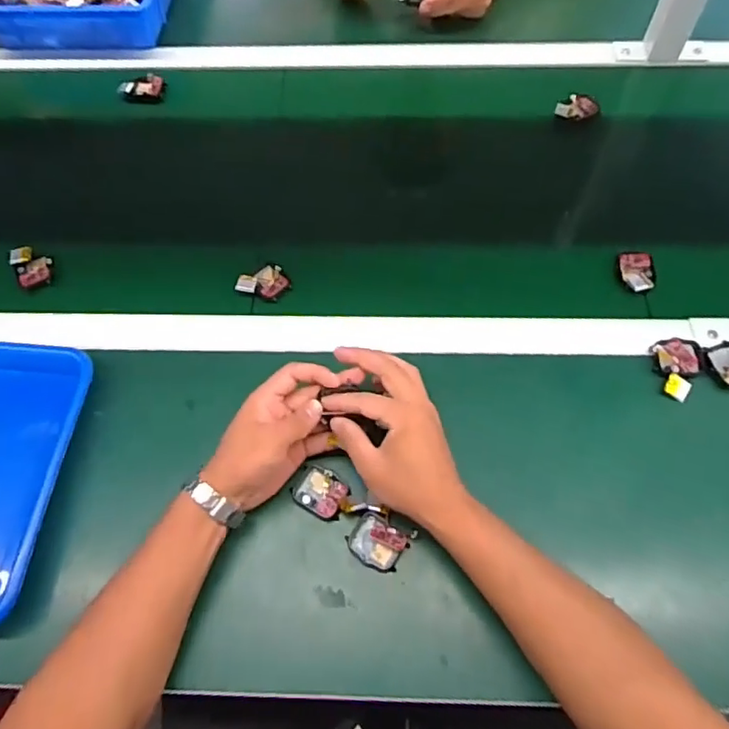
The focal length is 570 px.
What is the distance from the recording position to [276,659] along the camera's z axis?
0.448 m

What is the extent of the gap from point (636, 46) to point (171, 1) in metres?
0.653

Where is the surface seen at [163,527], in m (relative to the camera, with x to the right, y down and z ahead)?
(-0.154, 0.125, 0.440)

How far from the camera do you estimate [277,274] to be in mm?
604

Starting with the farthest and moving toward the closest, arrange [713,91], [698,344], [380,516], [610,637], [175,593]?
[713,91]
[698,344]
[380,516]
[175,593]
[610,637]

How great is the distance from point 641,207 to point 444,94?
0.336 metres

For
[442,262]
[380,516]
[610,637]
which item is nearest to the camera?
[610,637]

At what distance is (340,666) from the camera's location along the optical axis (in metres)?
0.450

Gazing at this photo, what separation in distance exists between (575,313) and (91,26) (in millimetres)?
735

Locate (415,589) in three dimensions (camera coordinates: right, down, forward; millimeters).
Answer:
(42, 183, 469)

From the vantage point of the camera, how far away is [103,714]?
0.396 metres

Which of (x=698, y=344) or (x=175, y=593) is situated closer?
(x=175, y=593)

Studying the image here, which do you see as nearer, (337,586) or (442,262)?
(337,586)

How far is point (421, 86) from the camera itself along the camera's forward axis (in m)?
0.815

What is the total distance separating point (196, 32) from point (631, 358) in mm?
757

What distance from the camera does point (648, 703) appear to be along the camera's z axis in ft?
1.171

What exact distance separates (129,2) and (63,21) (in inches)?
3.92

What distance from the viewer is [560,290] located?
60.6 cm

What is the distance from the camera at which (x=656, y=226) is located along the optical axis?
84.7 cm

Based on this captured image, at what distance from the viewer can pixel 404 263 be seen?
636 millimetres

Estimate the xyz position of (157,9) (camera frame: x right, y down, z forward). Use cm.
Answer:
(-27.3, -46.8, 75.8)

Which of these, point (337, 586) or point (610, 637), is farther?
point (337, 586)

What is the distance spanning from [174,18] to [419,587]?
0.847m
